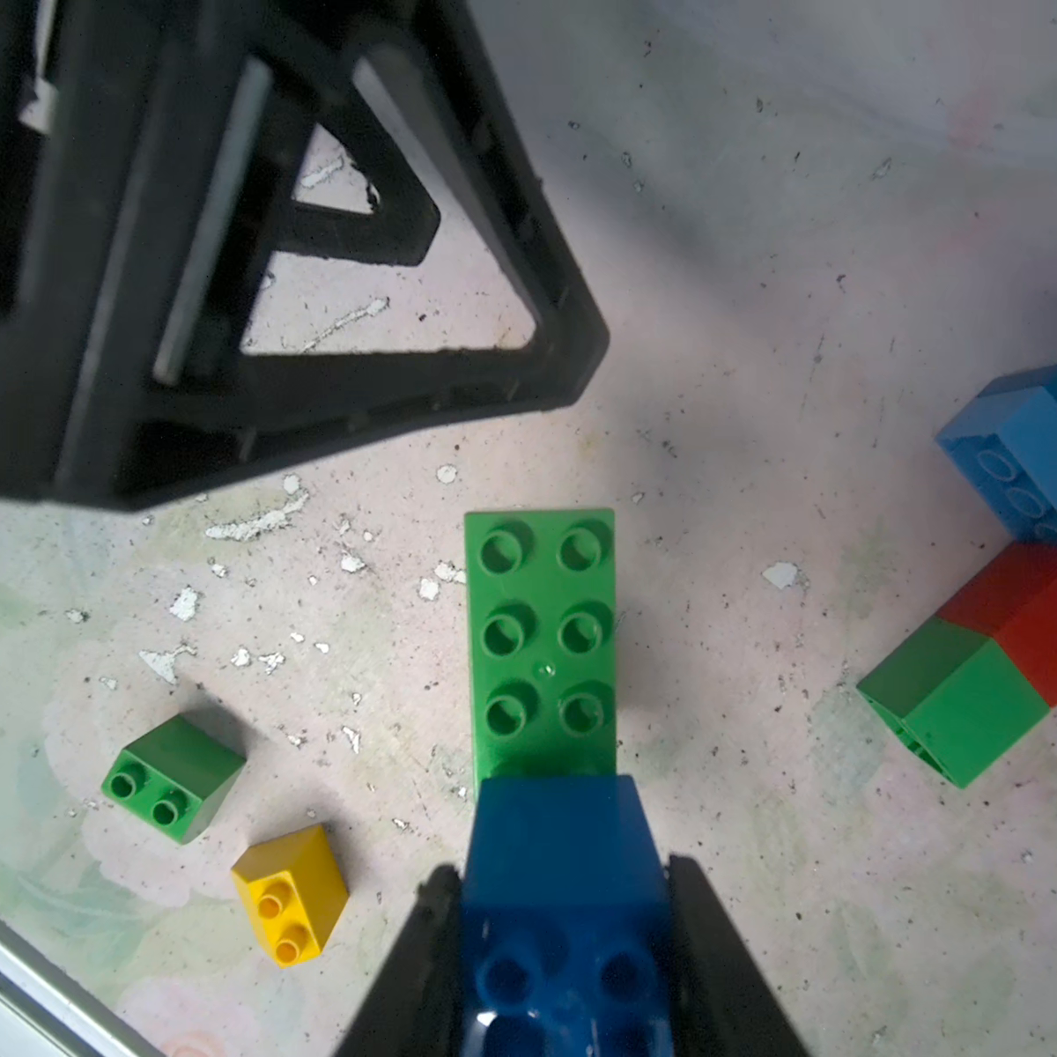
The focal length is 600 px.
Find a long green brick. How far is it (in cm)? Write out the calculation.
Location: (538, 556)
Opposite edges: (471, 647), (613, 643)
Span in the image = √((613 - 471)² + (647 - 643)²) = 142 px
Real span ≈ 3.0 cm
Distance = focal length × real span / span in the image = 600 × 3.0 / 142 = 12.7 cm
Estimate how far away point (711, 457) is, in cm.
22.2
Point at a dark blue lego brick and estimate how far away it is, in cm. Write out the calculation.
Location: (562, 897)
Opposite edges: (462, 919), (669, 915)
Span in the image = √((669 - 462)² + (919 - 915)²) = 207 px
Real span ≈ 2.9 cm
Distance = focal length × real span / span in the image = 600 × 2.9 / 207 = 8.4 cm
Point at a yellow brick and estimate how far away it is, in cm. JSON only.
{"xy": [291, 890], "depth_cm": 20.9}
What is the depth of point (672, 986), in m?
0.086
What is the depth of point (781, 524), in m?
0.224
